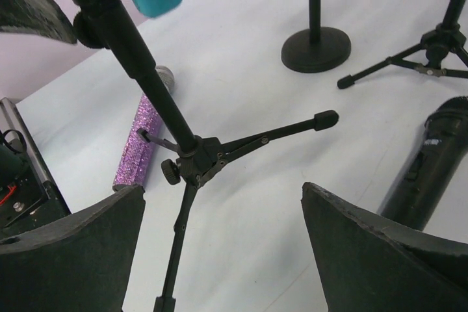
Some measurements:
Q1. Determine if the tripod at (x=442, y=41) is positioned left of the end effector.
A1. nope

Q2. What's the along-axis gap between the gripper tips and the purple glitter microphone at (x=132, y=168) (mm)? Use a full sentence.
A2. Counting only the direction the gripper points, the purple glitter microphone at (x=132, y=168) is ahead of the jaw tips by 138 mm.

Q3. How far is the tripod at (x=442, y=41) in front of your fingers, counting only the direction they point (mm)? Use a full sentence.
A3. Measured along the approach axis, the fingertips are short of the tripod at (x=442, y=41) by 222 mm.

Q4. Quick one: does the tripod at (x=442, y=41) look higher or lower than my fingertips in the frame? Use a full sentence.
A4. The tripod at (x=442, y=41) is higher in the frame.

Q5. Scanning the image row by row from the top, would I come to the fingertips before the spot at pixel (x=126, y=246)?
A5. Yep.

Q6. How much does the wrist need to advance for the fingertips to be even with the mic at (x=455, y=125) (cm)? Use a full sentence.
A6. Projected onto the approach axis, the distance from the fingertips to the mic at (x=455, y=125) comes to 11.5 cm.

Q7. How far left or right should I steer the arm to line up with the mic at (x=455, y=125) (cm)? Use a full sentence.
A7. With respect to the gripper tips, the lateral displacement of the mic at (x=455, y=125) is 22.8 cm to the right.

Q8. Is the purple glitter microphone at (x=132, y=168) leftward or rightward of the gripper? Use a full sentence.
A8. With the gripper as reference, the purple glitter microphone at (x=132, y=168) sits to the left.

